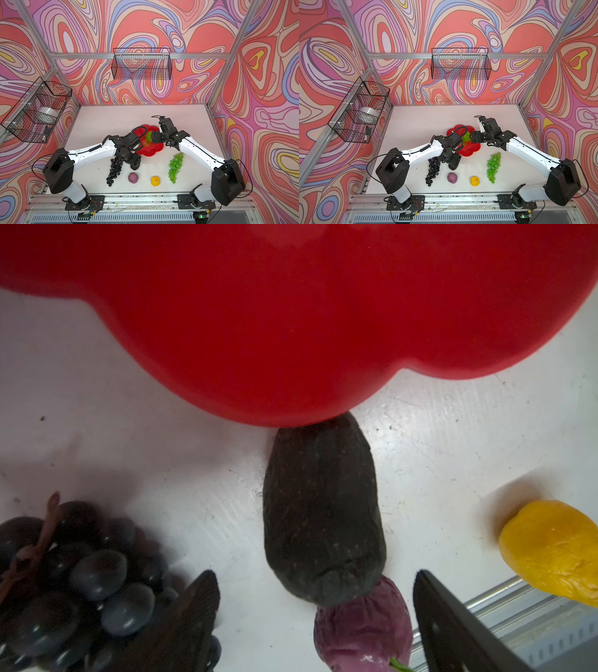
Q: camera to the avocado at (321, 512) distance pls
1: 5 centimeters 2: 7 centimeters 3: 9 centimeters
A: 3
Q: Given point (437, 313) and point (412, 400), return the one farther from the camera.
1: point (437, 313) 2: point (412, 400)
A: 2
Q: Work out how far point (58, 450) is from the avocado at (321, 512).
1: 7 centimeters 2: 13 centimeters
A: 2
Q: What's the camera depth reading for point (256, 502)?
1: 9 centimeters 2: 15 centimeters
A: 2
Q: I wonder if point (306, 578) is further away from the camera than point (58, 450).
1: No 2: Yes
A: 1
Q: Can you tell if point (134, 244) is more than 20 centimeters away from the camera?
1: Yes 2: No
A: 2
Q: Judging from the image, how far is point (412, 400) from point (27, 300)?
1: 36 centimeters 2: 18 centimeters
A: 2
Q: Determine the distance from point (437, 313) to point (256, 502).
1: 20 centimeters 2: 7 centimeters 3: 12 centimeters
A: 3
